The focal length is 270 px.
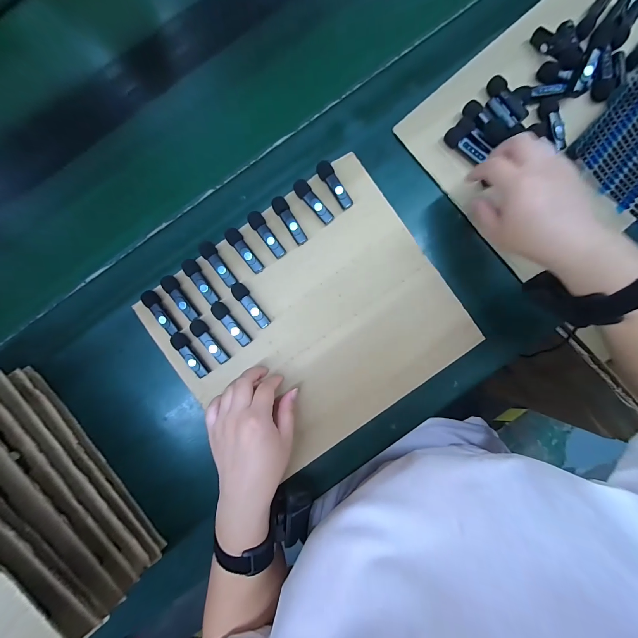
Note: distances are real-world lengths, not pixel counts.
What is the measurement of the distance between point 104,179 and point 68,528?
414 mm

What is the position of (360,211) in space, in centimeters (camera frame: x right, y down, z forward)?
(5.3, -13.8, 35.1)

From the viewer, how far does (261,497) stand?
273 millimetres

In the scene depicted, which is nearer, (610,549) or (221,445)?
(610,549)

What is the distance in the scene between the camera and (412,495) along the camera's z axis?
0.827 feet

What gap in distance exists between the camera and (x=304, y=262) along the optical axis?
353 mm

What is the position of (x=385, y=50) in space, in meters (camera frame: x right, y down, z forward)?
(0.090, -0.360, 0.365)

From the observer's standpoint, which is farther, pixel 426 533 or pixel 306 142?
pixel 306 142

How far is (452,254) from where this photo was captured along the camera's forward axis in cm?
36.8

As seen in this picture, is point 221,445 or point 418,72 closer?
point 221,445

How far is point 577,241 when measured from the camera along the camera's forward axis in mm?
242

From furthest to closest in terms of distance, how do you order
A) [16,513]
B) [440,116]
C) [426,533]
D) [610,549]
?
[440,116], [16,513], [426,533], [610,549]

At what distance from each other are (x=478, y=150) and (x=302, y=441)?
423 millimetres

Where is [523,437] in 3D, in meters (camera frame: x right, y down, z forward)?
(0.778, 0.452, 1.036)

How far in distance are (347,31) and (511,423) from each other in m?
1.273

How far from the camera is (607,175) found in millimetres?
343

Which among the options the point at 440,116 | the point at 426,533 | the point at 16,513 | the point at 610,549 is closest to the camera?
the point at 610,549

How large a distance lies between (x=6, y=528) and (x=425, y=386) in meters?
0.442

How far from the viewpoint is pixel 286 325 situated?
1.168 feet

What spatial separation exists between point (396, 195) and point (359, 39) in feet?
0.708

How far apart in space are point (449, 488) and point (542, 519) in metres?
0.065

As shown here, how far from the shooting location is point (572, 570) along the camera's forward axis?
0.529 feet

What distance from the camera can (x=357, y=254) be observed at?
1.161 ft
